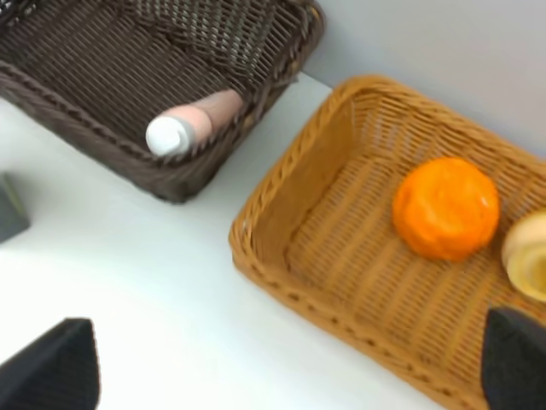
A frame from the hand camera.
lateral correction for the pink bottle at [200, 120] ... left
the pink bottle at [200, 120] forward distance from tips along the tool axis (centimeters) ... 22.4
